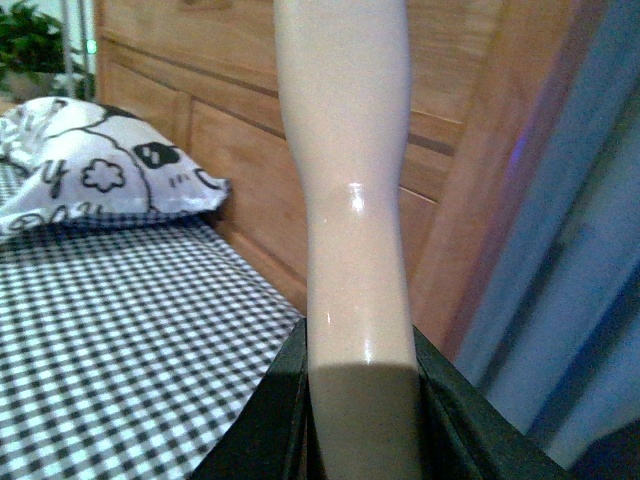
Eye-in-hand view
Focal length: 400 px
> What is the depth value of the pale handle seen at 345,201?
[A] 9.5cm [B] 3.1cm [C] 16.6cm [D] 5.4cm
A
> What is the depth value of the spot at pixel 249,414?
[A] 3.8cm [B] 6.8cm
B
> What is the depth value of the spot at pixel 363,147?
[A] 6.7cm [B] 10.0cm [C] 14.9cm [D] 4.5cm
B
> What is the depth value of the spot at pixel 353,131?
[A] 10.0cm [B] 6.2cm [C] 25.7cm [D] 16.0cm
A
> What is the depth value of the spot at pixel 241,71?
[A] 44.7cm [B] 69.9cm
B
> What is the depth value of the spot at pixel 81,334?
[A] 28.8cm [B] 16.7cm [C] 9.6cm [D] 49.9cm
D
